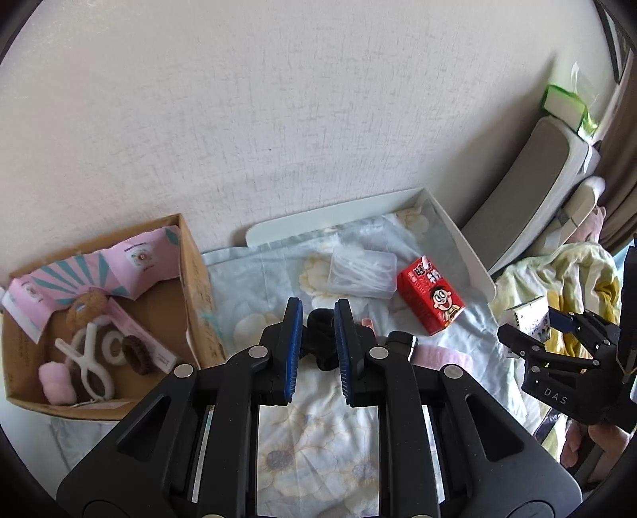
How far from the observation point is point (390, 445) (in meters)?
0.044

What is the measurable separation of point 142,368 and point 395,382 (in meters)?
0.287

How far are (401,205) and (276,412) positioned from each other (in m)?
0.359

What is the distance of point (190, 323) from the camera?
16.4 centimetres

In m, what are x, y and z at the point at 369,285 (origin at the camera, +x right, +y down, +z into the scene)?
(0.062, 0.046, 0.303)

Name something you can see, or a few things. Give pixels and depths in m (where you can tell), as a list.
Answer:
- red carton [432,295]: 0.279 m
- floral cloth [319,434]: 0.210 m
- cardboard box [195,279]

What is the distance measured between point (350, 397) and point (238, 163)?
24.1 centimetres

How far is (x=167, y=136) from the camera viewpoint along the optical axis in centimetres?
17.5

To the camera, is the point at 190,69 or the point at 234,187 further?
the point at 234,187

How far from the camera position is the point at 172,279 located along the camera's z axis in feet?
0.936

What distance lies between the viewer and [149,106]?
143mm

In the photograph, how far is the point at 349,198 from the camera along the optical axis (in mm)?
361

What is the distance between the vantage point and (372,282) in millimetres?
304

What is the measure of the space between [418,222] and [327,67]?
0.275m

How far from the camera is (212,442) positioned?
4.2cm

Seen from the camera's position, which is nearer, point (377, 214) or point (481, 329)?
point (481, 329)

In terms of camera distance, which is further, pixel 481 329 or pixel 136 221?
pixel 481 329

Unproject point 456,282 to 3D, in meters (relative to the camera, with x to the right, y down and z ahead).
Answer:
(0.205, 0.050, 0.326)
